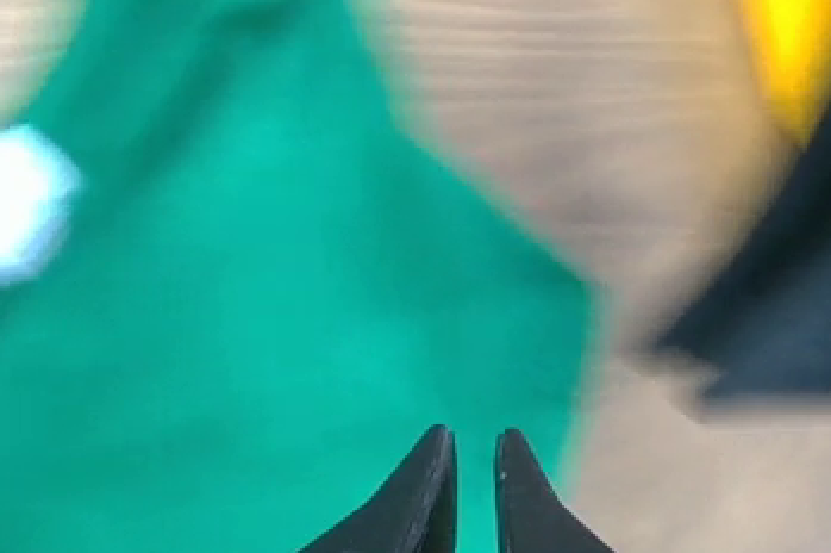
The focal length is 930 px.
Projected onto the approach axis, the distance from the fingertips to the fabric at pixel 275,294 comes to 0.102 meters.
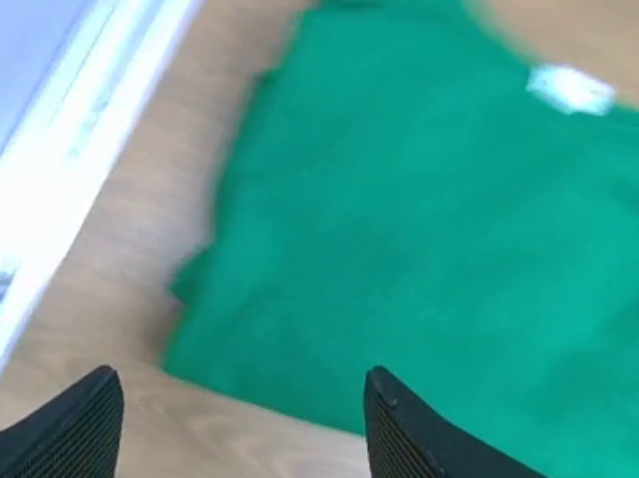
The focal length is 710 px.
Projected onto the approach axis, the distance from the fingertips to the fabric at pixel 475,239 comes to 0.173 meters.
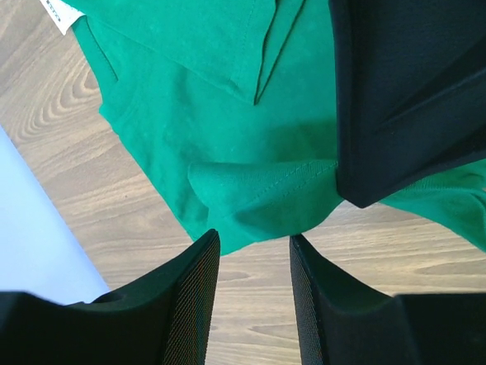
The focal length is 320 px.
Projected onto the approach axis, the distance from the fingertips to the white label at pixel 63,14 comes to 0.182 meters.
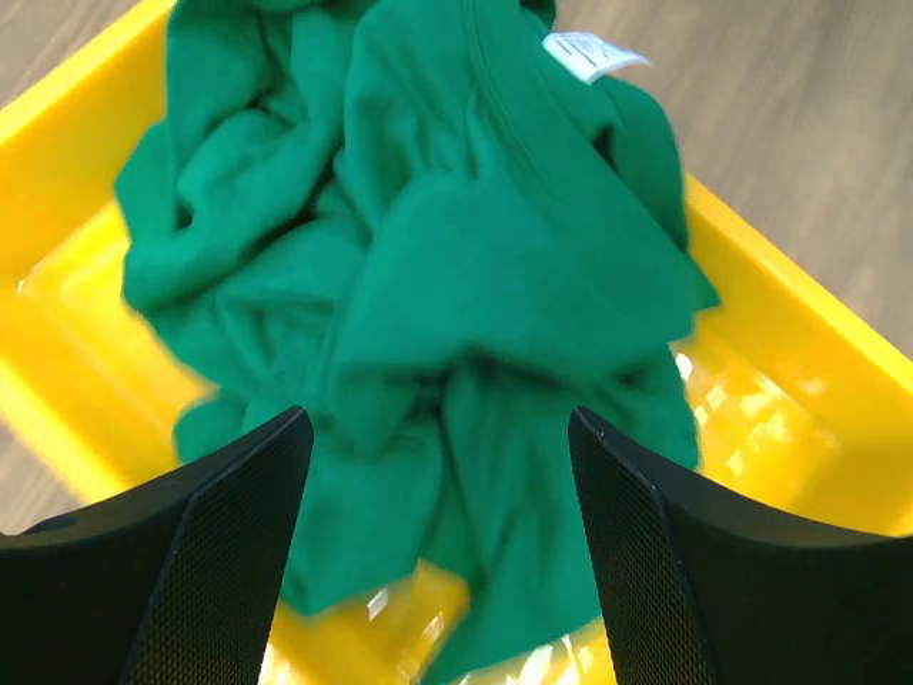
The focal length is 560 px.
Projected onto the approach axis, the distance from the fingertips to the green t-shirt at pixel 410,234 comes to 0.063 meters.
